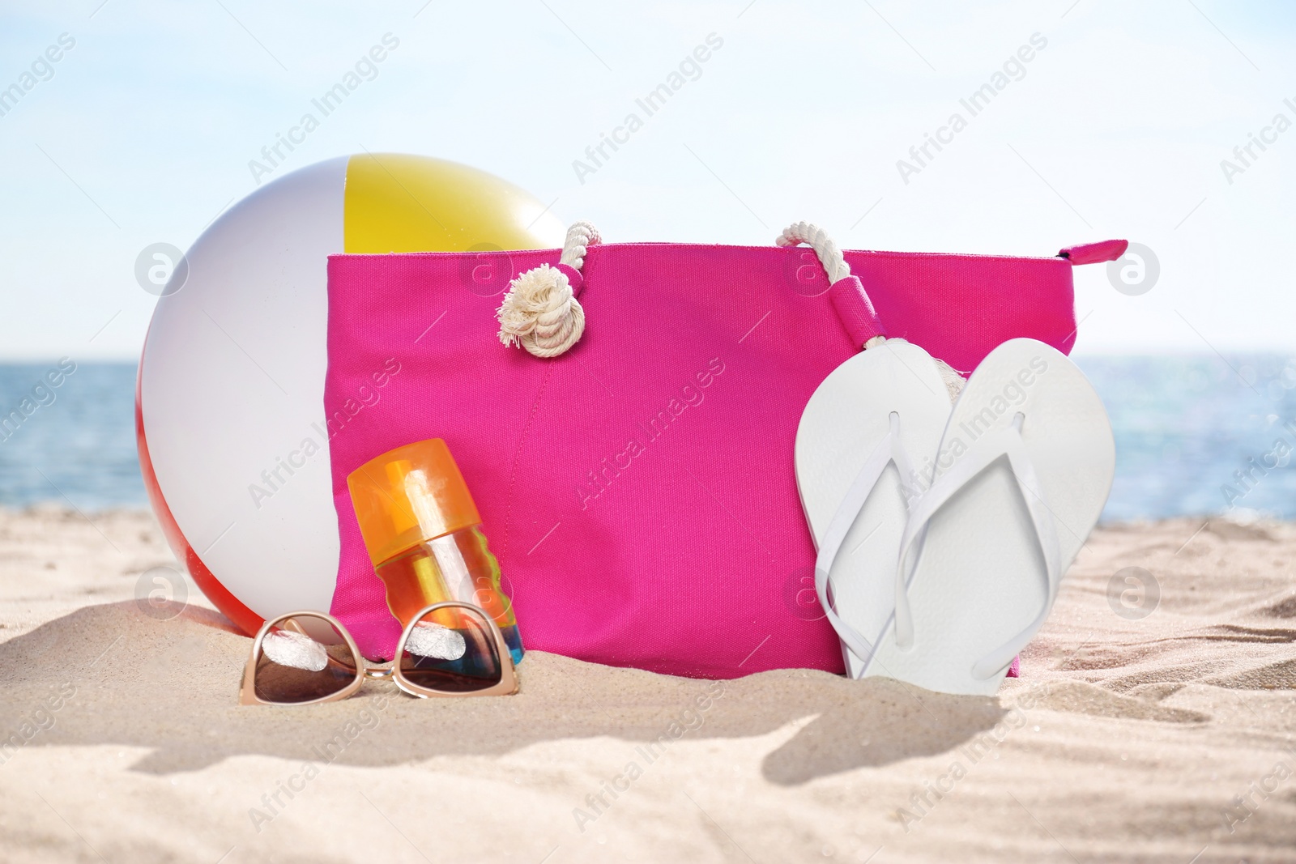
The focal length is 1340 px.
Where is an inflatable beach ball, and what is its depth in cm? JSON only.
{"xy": [279, 363], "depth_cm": 91.8}
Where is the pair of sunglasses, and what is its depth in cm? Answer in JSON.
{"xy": [343, 669], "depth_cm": 80.1}
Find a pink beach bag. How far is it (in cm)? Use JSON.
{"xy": [641, 423], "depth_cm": 83.3}
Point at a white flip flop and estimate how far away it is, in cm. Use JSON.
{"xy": [997, 521], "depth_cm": 80.6}
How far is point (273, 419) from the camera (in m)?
0.91
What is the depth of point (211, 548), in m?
0.94
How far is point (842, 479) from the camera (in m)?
0.81
